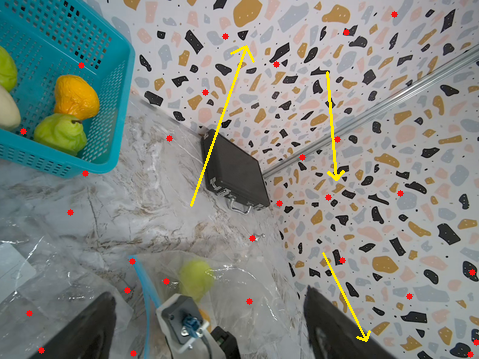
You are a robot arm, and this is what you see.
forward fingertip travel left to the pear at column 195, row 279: 0.240 metres.
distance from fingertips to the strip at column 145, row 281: 0.302 metres.
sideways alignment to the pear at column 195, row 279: Left: 0.029 metres.
